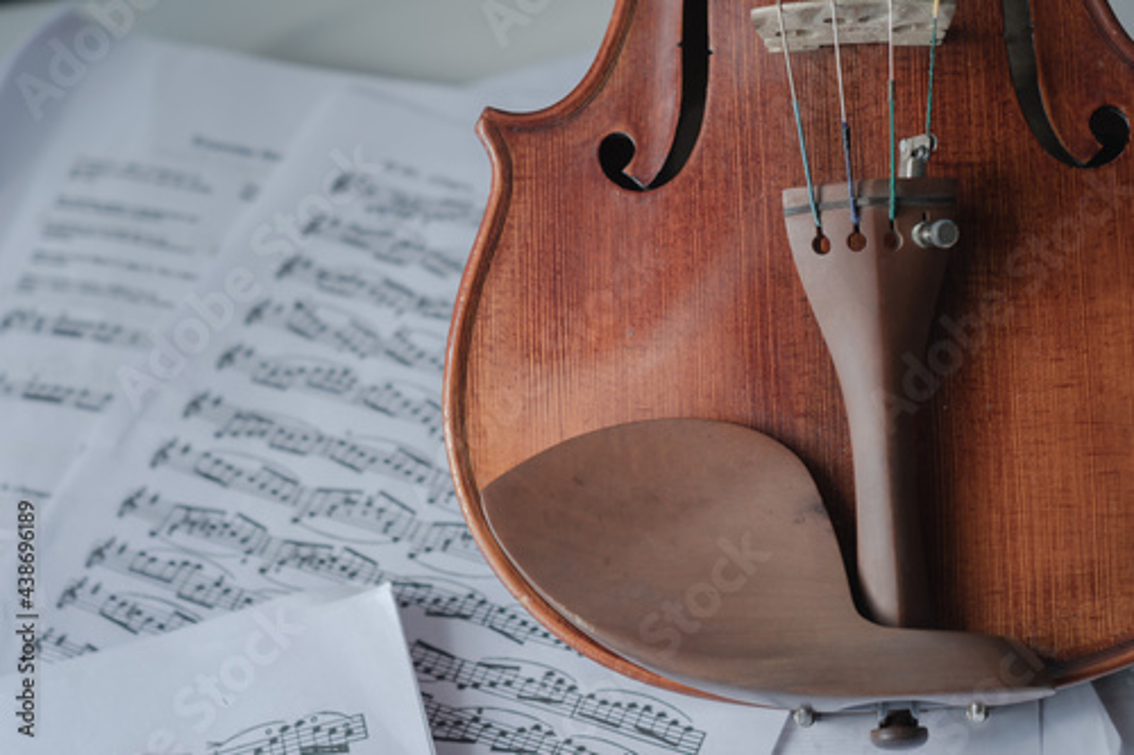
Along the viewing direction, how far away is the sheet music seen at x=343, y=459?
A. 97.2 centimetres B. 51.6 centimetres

B.

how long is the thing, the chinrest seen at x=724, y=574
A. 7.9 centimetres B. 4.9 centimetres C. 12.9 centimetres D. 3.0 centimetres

C.

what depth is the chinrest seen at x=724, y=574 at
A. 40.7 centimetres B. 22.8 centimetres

A.

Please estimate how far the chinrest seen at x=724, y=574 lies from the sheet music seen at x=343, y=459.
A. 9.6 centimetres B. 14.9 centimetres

B.

